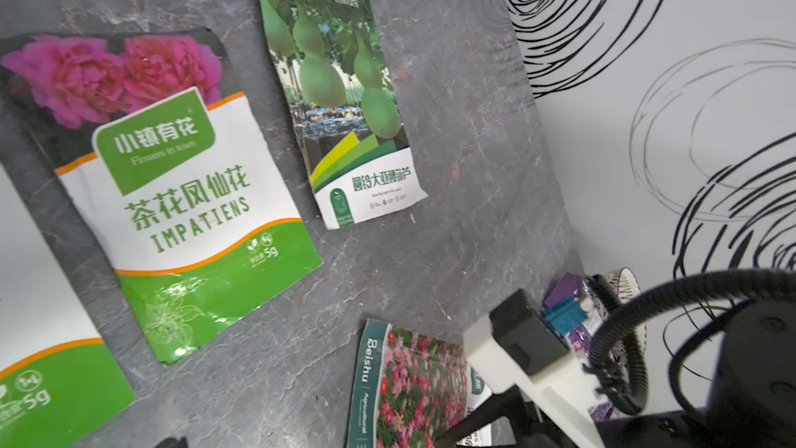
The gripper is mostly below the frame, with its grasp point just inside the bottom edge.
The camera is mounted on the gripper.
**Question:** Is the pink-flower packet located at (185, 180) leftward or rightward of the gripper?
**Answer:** Left, I think.

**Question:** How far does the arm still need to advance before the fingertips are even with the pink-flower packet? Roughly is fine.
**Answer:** The pink-flower packet is 12 cm ahead.

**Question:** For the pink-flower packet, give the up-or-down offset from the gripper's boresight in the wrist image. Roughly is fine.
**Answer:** That's 3 cm up, gripper frame.

